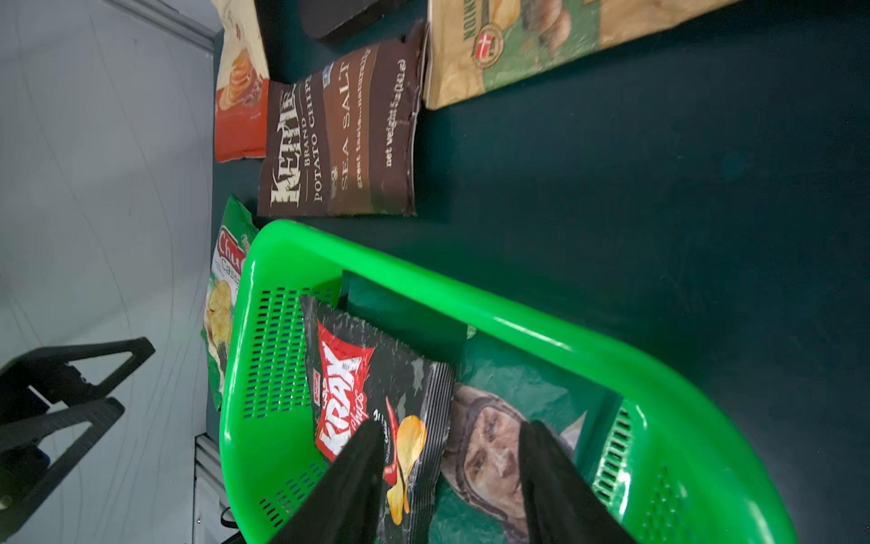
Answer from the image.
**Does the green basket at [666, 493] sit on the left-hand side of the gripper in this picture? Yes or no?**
no

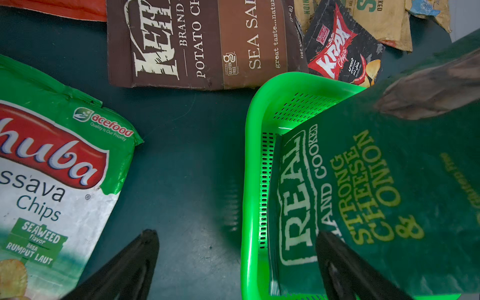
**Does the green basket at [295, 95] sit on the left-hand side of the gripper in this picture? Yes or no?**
no

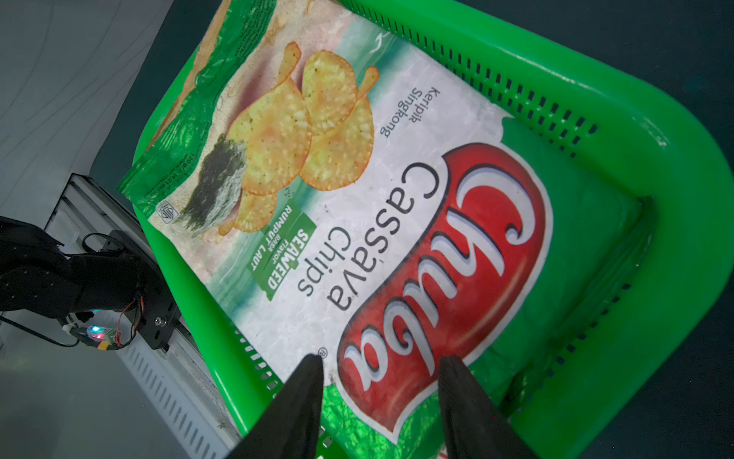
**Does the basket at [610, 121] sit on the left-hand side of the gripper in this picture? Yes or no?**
no

